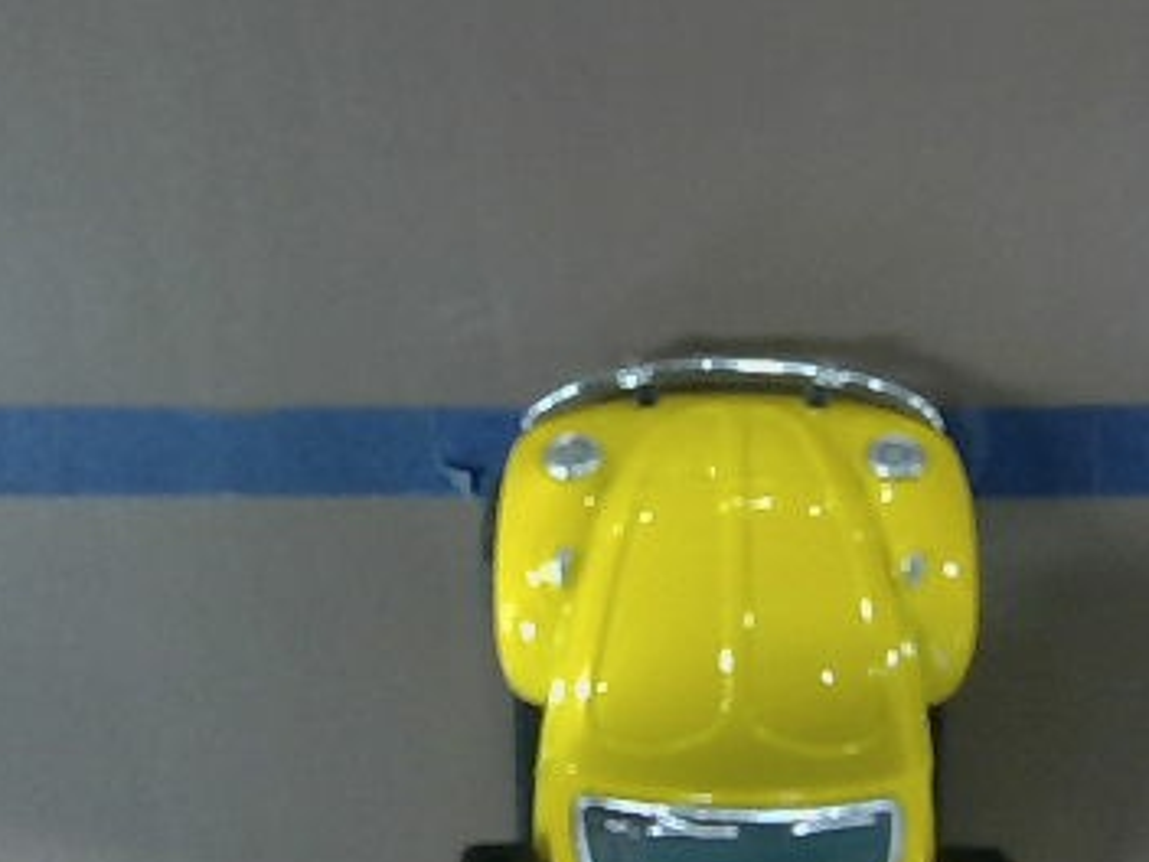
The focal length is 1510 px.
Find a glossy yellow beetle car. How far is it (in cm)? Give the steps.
Position in the image: (732, 559)
Endpoints: (536, 765), (931, 765)
Size in the image = 931 - 536 = 395 px
Physical size ~ 3.5 cm
Distance from the camera = focal length * physical size / size in the image = 1510 * 3.5 / 395 = 13.4 cm
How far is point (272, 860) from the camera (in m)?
0.177
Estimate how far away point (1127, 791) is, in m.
0.171
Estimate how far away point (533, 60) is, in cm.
16.0
